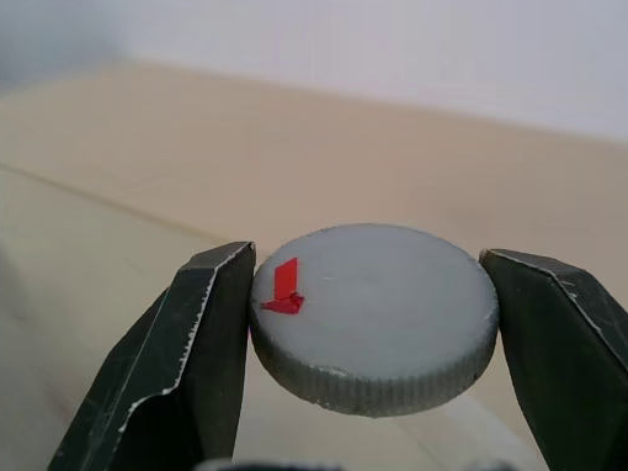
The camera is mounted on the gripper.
What's the depth to the lid located at [372, 317]? Answer in a sentence.
The lid located at [372, 317] sits about 3.3 inches away.
Could you estimate how far point [514, 364] is from the camera? Answer in a sentence.
I'd say 3.4 inches.
What's the distance from my viewpoint to point [409, 280]? Tell me briefly.
Roughly 3.7 inches from the viewpoint.
Estimate how far from the lens point [406, 344] is. Tell me briefly.
3.1 inches or so.
what's the real distance point [514, 364] to the lid located at [372, 317]
Answer in a sentence.
The distance is about 1.1 inches.
Please give distance of point [520, 289] from point [406, 344]. Answer in a sentence.
The distance is about 0.9 inches.
What's the straight distance from point [409, 280] over to point [454, 332]? Tell me briefly.
About 0.6 inches, straight-line.
What's the distance between point [264, 324] and point [421, 270]? Tell me briefly.
About 1.3 inches.
